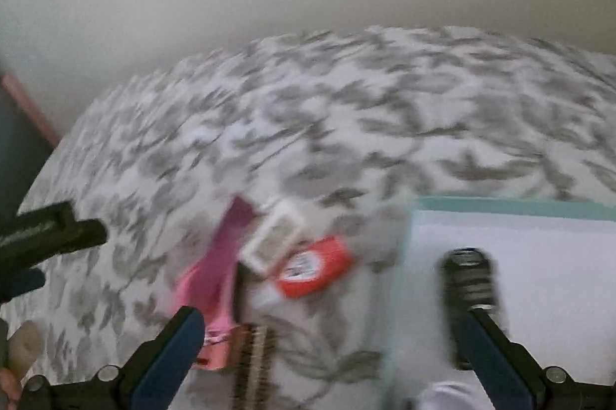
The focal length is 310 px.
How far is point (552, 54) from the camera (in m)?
0.278
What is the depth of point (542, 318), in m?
0.149
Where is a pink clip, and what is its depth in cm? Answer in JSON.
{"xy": [219, 291], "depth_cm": 18.4}
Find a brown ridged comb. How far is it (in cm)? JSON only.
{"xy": [249, 386], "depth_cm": 15.9}
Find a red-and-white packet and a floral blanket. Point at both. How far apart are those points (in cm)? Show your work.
Red-and-white packet: at (314, 269), depth ≈ 19.2 cm
Floral blanket: at (374, 107), depth ≈ 28.1 cm
Difference across the image ≈ 14.9 cm
Depth difference = 28.1 - 19.2 = 8.9 cm
Total distance = sqrt(difference across the image^2 + depth difference^2) = sqrt(14.9^2 + 8.9^2) = 17.4 cm
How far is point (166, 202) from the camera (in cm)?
29.1
